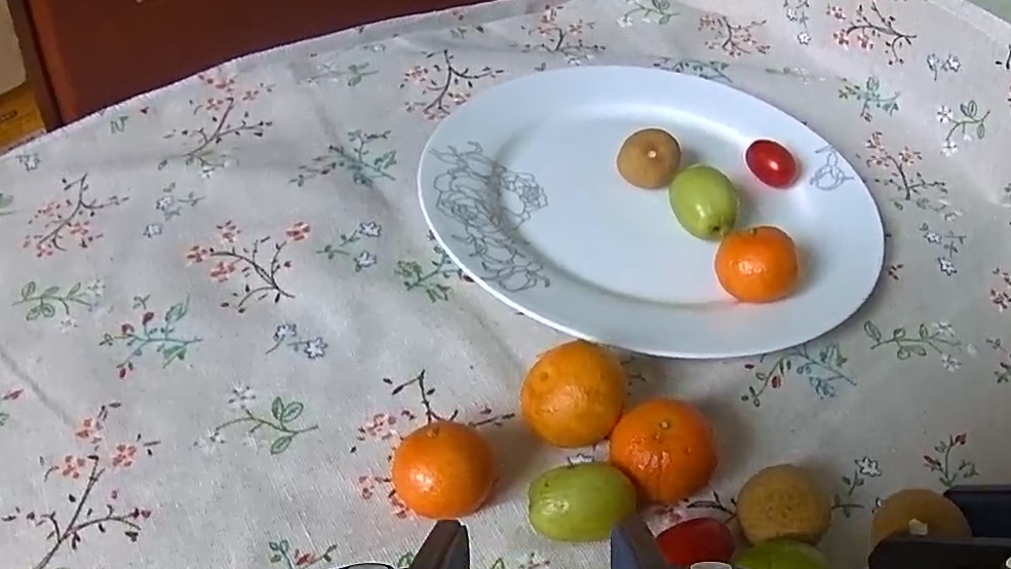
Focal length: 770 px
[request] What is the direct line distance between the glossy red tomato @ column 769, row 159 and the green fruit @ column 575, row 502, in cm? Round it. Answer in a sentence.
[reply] The straight-line distance between the glossy red tomato @ column 769, row 159 and the green fruit @ column 575, row 502 is 21 cm.
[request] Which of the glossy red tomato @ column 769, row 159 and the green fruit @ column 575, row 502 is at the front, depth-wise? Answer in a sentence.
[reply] Between the glossy red tomato @ column 769, row 159 and the green fruit @ column 575, row 502, the one closer to the camera is the green fruit.
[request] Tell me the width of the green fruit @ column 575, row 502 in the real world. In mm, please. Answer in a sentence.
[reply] The true width of the green fruit @ column 575, row 502 is 32 mm.
